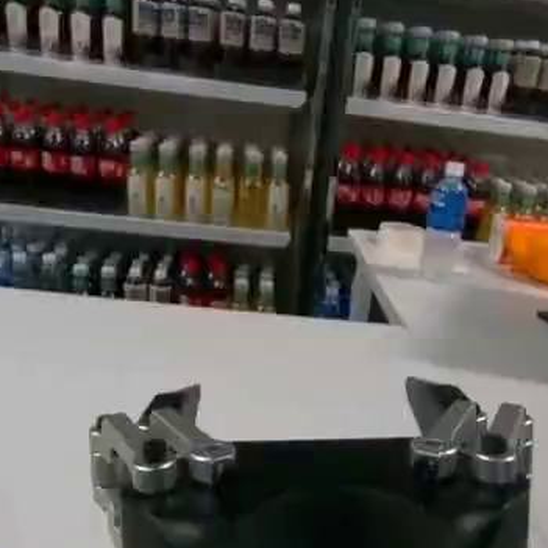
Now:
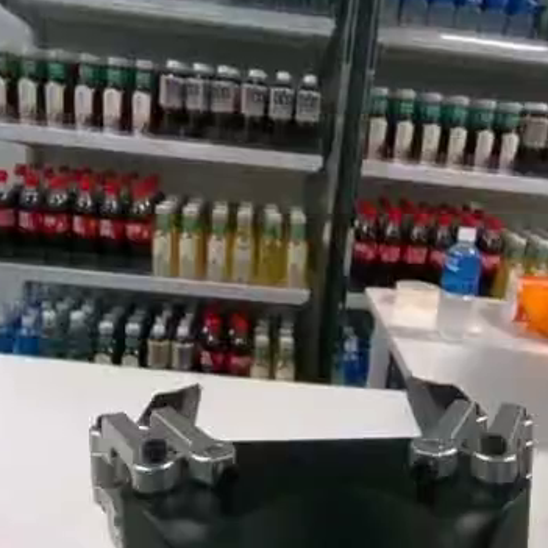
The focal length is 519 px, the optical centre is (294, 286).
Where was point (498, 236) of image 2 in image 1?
[483, 180]
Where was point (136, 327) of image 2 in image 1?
[112, 270]
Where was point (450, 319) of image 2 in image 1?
[435, 261]
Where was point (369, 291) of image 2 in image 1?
[352, 233]
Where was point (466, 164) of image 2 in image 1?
[454, 104]
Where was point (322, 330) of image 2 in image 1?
[303, 272]
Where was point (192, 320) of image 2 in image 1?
[170, 263]
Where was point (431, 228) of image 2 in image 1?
[416, 171]
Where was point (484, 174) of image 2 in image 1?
[473, 114]
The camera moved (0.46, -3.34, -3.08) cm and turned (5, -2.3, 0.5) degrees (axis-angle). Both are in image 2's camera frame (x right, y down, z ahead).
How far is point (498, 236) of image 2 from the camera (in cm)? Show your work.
In image 1: (483, 180)
Lens distortion: small
With the camera's turn undone = (483, 180) rotated by (-5, 2.3, -0.5) degrees = (503, 223)
Shift in y = 223 - 236 = -13 px
Pixels from centre = 223 - 286 = -63 px
Depth = (focal length × move down - pixels from centre × move ahead) / shift = (519 × (-3.34) - (-63) × (-3.08)) / (-13) = (-1733.46 - 194.04) / (-13) = -1927.5 / (-13) = 148.3 cm
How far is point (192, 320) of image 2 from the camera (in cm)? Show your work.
In image 1: (170, 263)
Lens distortion: small
With the camera's turn undone = (170, 263) rotated by (-5, 2.3, -0.5) degrees = (192, 309)
Shift in y = 309 - 320 = -11 px
Pixels from centre = 309 - 286 = 23 px
Depth = (focal length × move down - pixels from centre × move ahead) / shift = (519 × (-3.34) - 23 × (-3.08)) / (-11) = (-1733.46 - (-70.84)) / (-11) = -1662.62 / (-11) = 151.1 cm
